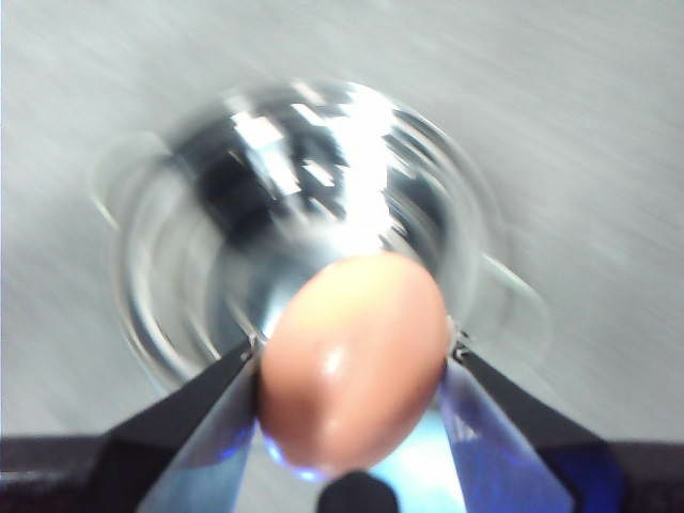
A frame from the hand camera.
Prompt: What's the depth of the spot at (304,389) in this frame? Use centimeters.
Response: 10.4cm

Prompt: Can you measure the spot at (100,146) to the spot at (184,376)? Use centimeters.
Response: 32.1cm

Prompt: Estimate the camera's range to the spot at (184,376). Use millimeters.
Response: 279mm

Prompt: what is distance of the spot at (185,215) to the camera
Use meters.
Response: 0.343m

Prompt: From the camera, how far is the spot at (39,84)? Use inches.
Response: 20.7in

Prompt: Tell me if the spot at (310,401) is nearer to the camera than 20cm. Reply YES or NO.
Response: YES

